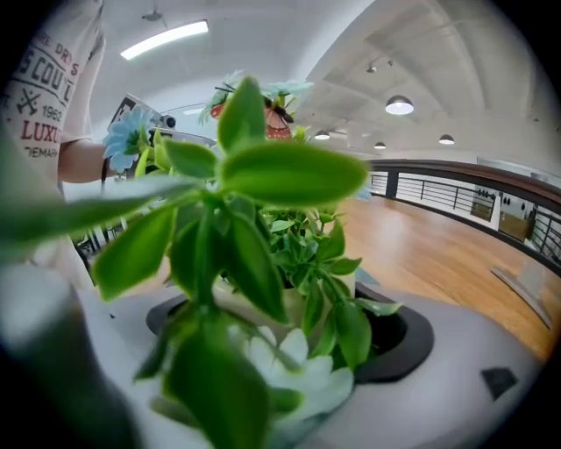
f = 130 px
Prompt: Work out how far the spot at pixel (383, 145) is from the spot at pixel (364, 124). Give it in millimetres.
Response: 1355

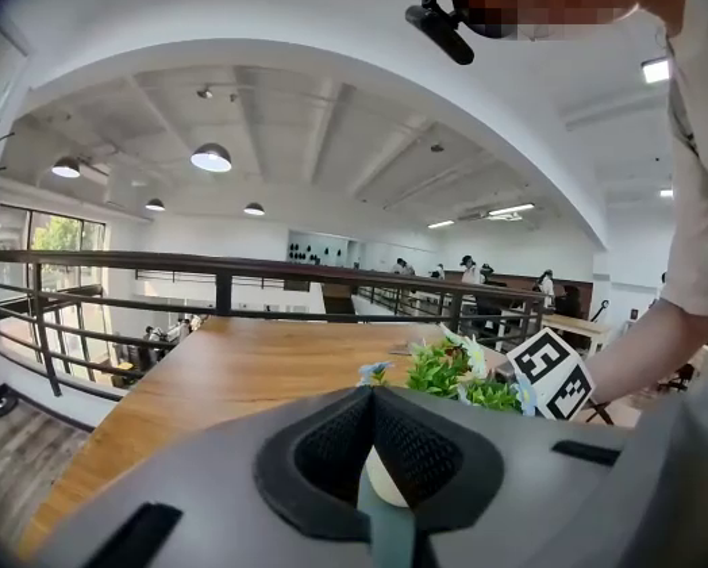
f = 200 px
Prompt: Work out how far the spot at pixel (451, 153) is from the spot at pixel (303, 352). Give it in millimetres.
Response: 4377

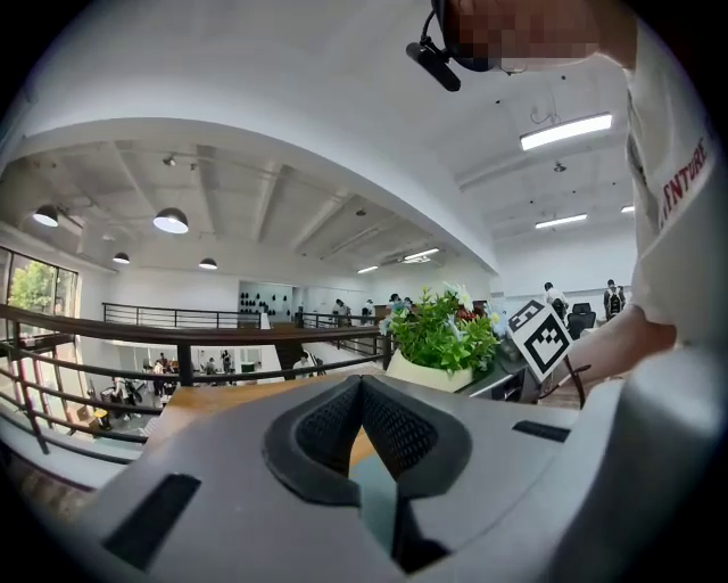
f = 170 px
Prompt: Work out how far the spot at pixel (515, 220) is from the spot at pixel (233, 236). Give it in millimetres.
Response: 8504

